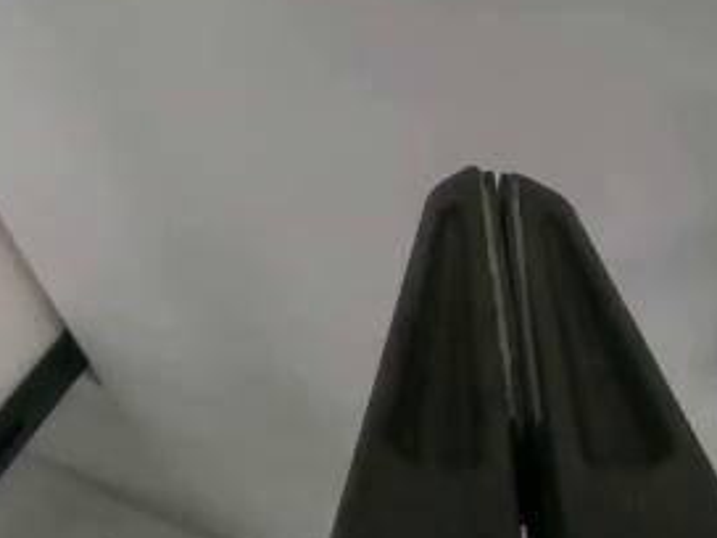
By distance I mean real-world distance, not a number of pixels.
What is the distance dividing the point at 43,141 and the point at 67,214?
54 millimetres

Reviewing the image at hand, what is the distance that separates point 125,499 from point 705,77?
0.753m

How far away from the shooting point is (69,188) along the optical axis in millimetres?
383

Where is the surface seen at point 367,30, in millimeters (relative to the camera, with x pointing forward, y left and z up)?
(225, -3, 63)

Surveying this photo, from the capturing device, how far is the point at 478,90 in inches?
8.77

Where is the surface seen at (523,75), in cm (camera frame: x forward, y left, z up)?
(21.2, -4.2, 4.9)

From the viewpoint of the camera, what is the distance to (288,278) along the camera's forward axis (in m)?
0.355

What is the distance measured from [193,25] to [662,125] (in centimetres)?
13.8

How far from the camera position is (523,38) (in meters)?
0.203

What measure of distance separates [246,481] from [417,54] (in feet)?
1.482

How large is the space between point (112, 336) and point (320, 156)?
0.276m

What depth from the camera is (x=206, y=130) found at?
29.7 cm

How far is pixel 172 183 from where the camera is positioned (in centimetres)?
33.8

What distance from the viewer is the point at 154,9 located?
25.9 centimetres

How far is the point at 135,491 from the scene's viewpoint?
80.7cm

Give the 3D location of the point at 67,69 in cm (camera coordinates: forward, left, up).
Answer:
(30.8, 10.1, 7.0)

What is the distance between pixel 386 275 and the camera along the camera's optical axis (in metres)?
0.320
